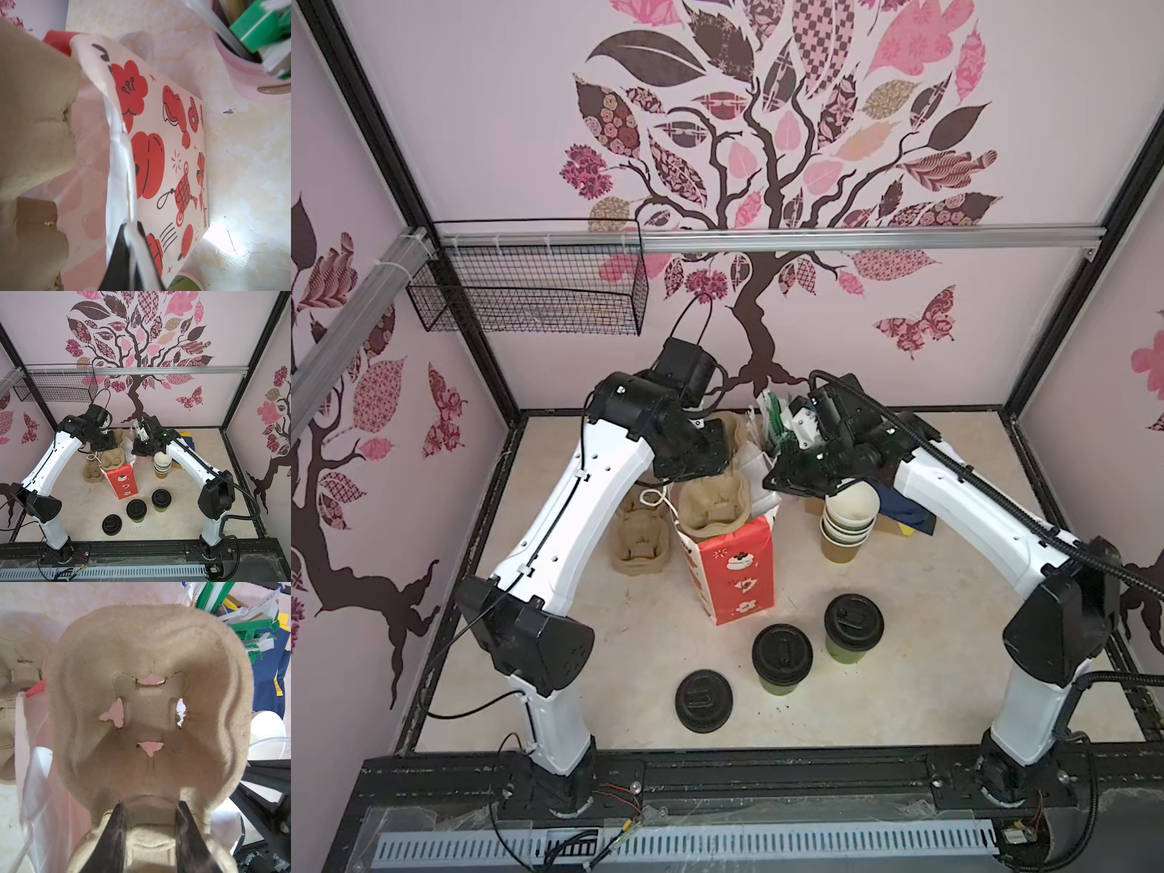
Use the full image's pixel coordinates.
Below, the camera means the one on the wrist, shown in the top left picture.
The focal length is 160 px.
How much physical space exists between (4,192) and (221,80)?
0.303 m

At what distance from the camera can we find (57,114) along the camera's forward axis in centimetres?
8.1

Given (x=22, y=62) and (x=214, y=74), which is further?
(x=214, y=74)

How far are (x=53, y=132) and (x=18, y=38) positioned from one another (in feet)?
0.130

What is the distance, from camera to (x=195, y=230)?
0.228m

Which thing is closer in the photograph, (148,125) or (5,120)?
(5,120)

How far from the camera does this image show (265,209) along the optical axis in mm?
256

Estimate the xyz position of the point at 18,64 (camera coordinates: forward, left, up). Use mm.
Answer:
(58, 50, 30)

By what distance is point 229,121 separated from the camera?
0.895 feet

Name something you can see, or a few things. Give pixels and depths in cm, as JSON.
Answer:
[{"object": "carrier", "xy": [13, 113], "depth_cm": 6.1}]

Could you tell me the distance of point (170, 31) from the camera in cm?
31.5

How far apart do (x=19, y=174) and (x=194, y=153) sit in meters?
0.201

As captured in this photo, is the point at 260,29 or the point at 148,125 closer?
the point at 260,29

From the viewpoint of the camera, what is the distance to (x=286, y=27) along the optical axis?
0.076 metres

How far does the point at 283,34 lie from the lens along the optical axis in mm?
79

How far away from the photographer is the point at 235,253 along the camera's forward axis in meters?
0.279

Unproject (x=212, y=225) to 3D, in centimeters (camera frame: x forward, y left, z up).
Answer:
(29.5, -11.2, -12.7)

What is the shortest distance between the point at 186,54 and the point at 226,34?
18.4cm
